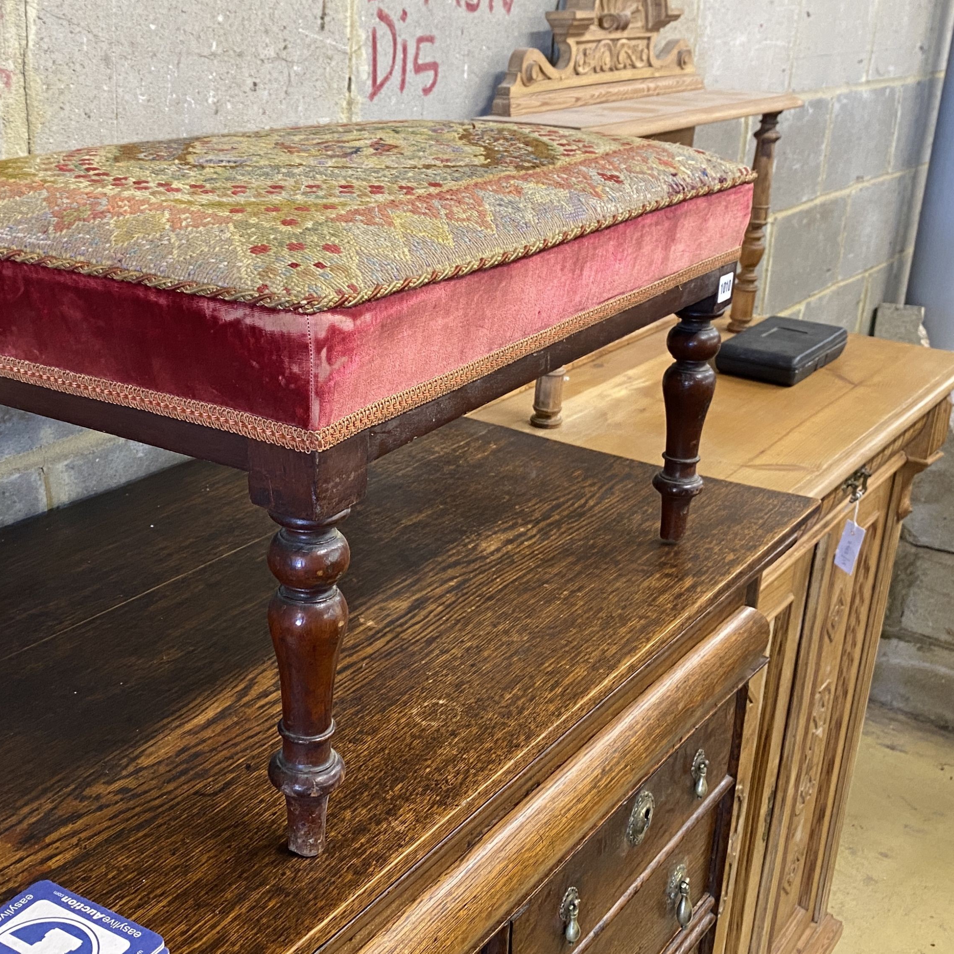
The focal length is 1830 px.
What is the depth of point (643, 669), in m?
1.66
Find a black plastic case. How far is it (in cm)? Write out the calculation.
Position in the image: (781, 350)
Edges: (717, 360), (848, 340)
Size in pixels = sqrt((848 - 717)**2 + (360 - 340)**2) = 133 px
Physical size ~ 18.9 cm
Depth = focal length * physical size / size in pixels = 1830 * 18.9 / 133 = 260.1 cm
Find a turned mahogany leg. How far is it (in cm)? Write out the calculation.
Position in the image: (306, 670)
Edges: (306, 855), (308, 521)
Size in pixels = sqrt((308 - 306)**2 + (855 - 521)**2) = 334 px
Physical size ~ 23.9 cm
Depth = focal length * physical size / size in pixels = 1830 * 23.9 / 334 = 130.9 cm
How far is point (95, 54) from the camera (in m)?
1.88
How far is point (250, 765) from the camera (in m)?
1.48
